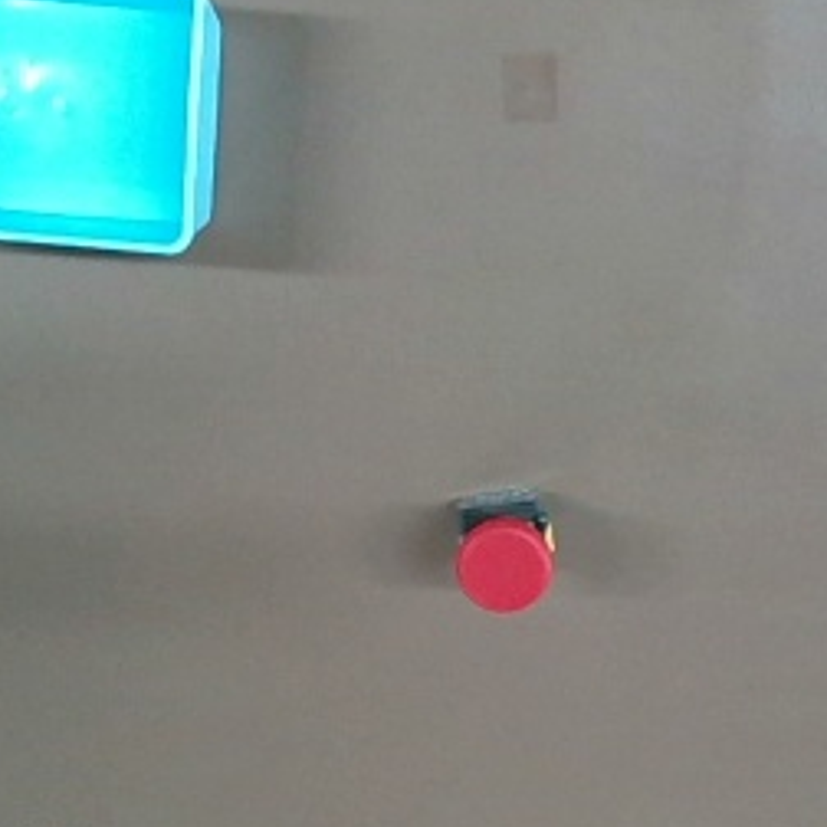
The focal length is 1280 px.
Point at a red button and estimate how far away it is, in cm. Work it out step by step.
Position in the image: (507, 556)
Edges: (505, 516), (505, 612)
Size in the image = 612 - 516 = 96 px
True size ≈ 3.9 cm
Distance from the camera = focal length × true size / size in the image = 1280 × 3.9 / 96 = 52.0 cm
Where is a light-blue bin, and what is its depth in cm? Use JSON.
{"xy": [1, 93], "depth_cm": 54.4}
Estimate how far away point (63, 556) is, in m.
0.57
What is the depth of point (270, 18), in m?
0.55
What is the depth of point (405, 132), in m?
0.56
